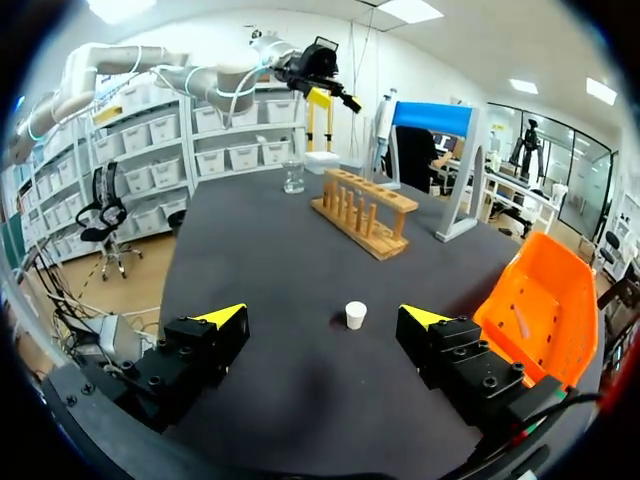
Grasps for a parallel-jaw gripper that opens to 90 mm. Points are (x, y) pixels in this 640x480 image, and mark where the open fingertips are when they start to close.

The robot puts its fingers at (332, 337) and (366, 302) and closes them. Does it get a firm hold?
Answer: Yes

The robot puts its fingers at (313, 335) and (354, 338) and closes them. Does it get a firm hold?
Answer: No

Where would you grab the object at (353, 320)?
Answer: [[335, 320], [373, 320]]

